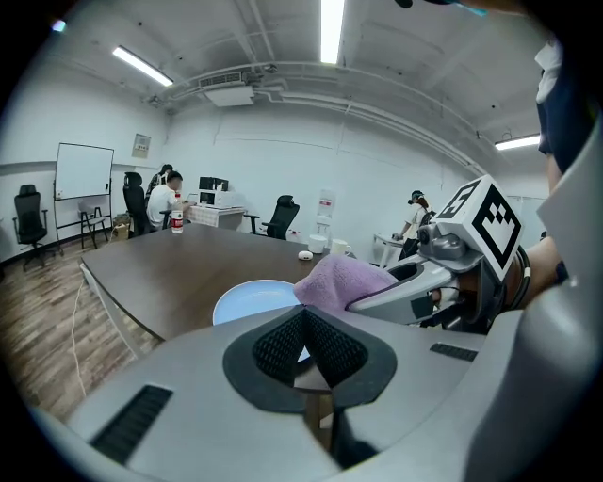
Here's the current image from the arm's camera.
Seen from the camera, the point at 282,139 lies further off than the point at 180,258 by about 2.3 m.
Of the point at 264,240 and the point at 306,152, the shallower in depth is the point at 264,240.
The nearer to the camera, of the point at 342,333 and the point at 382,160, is the point at 342,333.
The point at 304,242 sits 2.9 m from the camera.
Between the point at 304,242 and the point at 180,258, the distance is 2.5 m.
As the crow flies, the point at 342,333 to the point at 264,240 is 0.9 m.
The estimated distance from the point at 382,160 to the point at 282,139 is 2.2 m.
